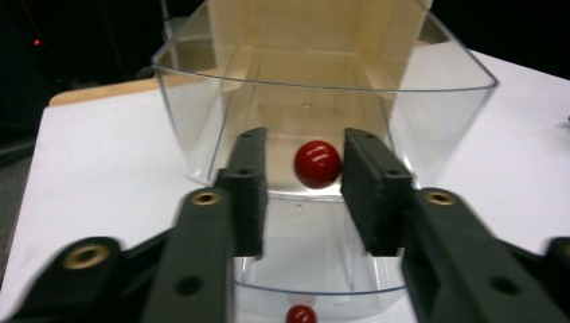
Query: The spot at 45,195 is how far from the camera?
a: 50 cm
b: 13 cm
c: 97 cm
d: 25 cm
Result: d: 25 cm
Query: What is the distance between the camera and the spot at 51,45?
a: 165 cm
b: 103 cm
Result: a: 165 cm
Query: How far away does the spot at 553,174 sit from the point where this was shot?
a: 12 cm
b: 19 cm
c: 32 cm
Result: c: 32 cm
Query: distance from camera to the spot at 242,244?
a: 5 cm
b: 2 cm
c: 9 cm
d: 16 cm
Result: c: 9 cm
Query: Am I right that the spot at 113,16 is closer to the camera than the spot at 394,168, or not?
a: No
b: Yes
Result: a: No
